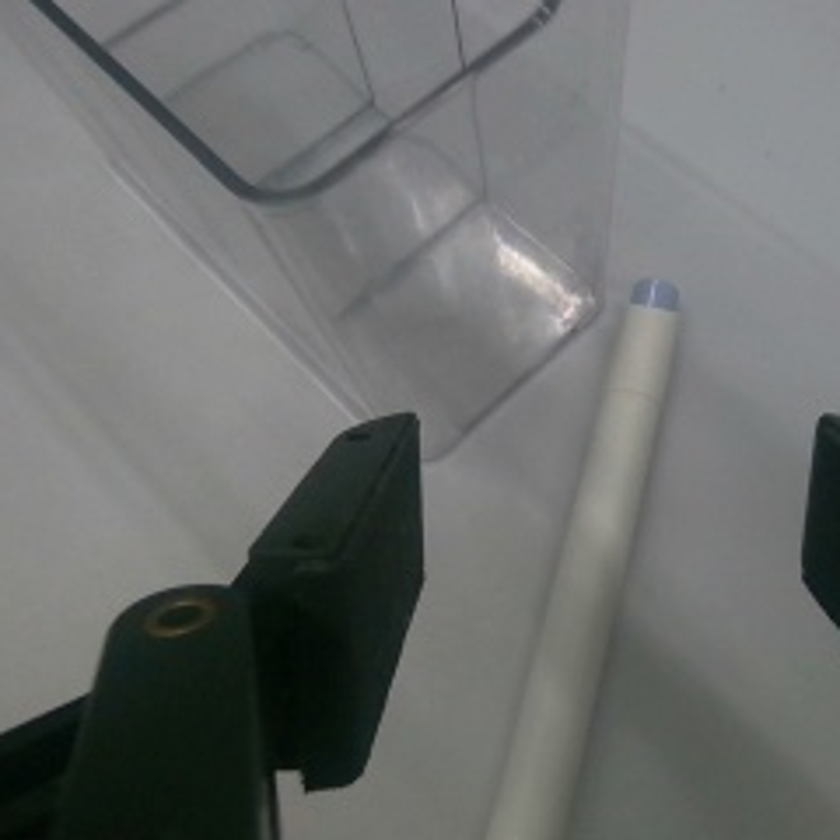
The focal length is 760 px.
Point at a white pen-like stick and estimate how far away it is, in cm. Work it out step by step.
Location: (596, 540)
Opposite edges: (562, 556), (623, 571)
Size in pixels = sqrt((623 - 562)^2 + (571 - 556)^2) = 63 px
Actual size: about 1.2 cm
Distance from the camera = focal length * actual size / size in pixels = 760 * 1.2 / 63 = 14.5 cm
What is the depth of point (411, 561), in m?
0.10
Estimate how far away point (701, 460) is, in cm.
16.1
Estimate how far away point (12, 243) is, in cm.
18.7
